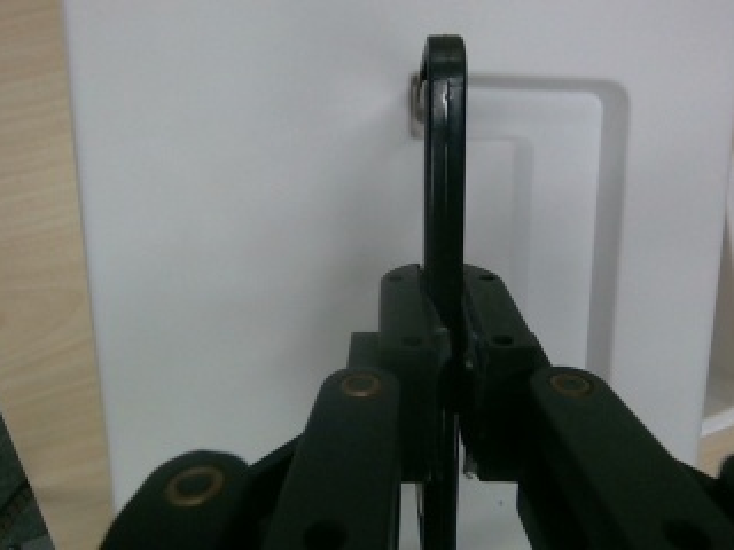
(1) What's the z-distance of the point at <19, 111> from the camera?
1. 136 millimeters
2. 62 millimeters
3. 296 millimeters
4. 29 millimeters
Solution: 3. 296 millimeters
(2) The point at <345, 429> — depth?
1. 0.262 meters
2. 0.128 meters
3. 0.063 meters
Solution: 3. 0.063 meters
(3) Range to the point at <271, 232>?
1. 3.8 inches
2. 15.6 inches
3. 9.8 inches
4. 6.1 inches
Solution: 4. 6.1 inches
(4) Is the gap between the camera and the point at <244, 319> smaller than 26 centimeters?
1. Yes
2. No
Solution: 1. Yes
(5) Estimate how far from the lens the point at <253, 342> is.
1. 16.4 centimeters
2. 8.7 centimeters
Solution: 1. 16.4 centimeters
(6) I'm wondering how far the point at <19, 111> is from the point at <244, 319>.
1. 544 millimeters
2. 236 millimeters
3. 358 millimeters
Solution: 2. 236 millimeters
